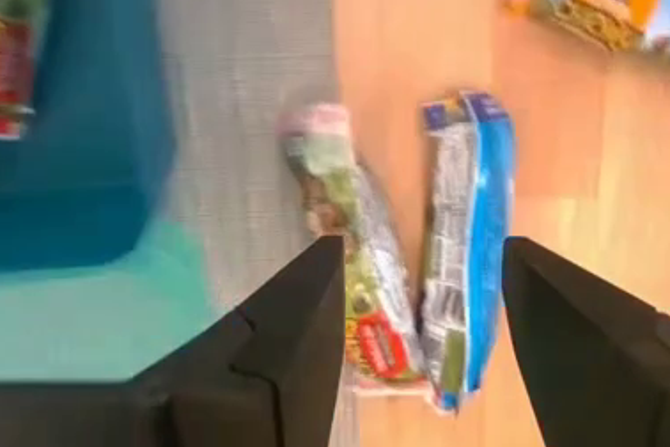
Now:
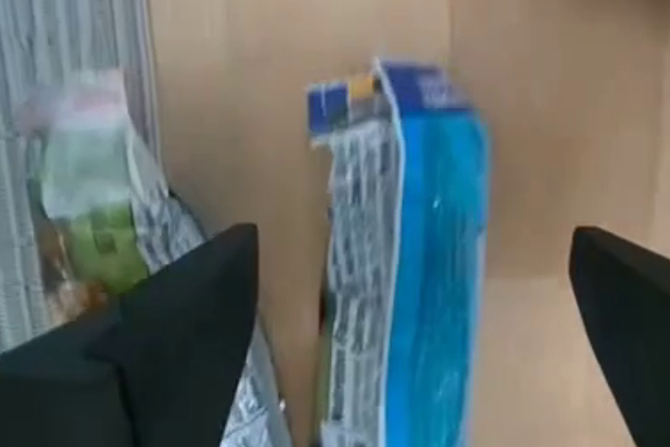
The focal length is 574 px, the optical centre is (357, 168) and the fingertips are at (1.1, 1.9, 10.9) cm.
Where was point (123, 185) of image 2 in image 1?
[344, 158]
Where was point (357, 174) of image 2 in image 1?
[452, 149]
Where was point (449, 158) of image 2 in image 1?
[498, 141]
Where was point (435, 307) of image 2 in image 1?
[490, 214]
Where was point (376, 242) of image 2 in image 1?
[462, 182]
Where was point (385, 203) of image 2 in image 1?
[468, 163]
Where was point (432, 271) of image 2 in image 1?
[490, 197]
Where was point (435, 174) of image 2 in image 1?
[492, 149]
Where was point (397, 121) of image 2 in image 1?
[475, 125]
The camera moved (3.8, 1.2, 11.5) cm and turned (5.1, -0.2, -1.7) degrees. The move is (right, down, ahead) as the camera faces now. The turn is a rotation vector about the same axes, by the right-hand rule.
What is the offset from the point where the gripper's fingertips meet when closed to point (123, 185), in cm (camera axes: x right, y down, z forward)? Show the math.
Match in image 1: (344, 158)
Lens distortion: small
Corrected for the turn = (344, 158) rotated by (-5.1, 0.2, 1.7) degrees = (346, 209)
Parallax in x = 346 − 123 = 223 px
Pixels from centre = 346 − 357 = -11 px
Depth = (focal length × move right − pixels from centre × move ahead) ÷ parallax = (574 × 3.8 − (-11) × 11.5) ÷ 223 = (2181.2 − (-126.5)) ÷ 223 = 2307.7 ÷ 223 = 10.3 cm
Right of the camera = (x − centre x) × depth ÷ focal length = (123 − 357) × 10.3 ÷ 574 = -4.2 cm
Down from the camera = (y − centre y) × depth ÷ focal length = (185 − 168) × 10.3 ÷ 574 = 0.3 cm
From the fingertips = (right, down, depth) − fingertips = (-4.2, 0.3, 10.3) − (1.1, 1.9, 10.9) = (-5.3, -1.6, -0.6) cm
Between the fingers? no
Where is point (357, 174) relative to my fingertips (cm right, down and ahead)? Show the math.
Match in image 1: (452, 149)
Lens distortion: small
Corrected for the turn = (452, 149) rotated by (-5.1, 0.2, 1.7) degrees = (454, 203)
Parallax in x = 454 − 357 = 97 px
Pixels from centre = 454 − 357 = 97 px
Depth = (focal length × move right − pixels from centre × move ahead) ÷ parallax = (574 × 3.8 − 97 × 11.5) ÷ 97 = (2181.2 − 1115.5) ÷ 97 = 1065.7 ÷ 97 = 11.0 cm
Right of the camera = (x − centre x) × depth ÷ focal length = (357 − 357) × 11.0 ÷ 574 = 0.0 cm
Down from the camera = (y − centre y) × depth ÷ focal length = (174 − 168) × 11.0 ÷ 574 = 0.1 cm
From the fingertips = (right, down, depth) − fingertips = (0.0, 0.1, 11.0) − (1.1, 1.9, 10.9) = (-1.1, -1.8, 0.1) cm
Between the fingers? maybe
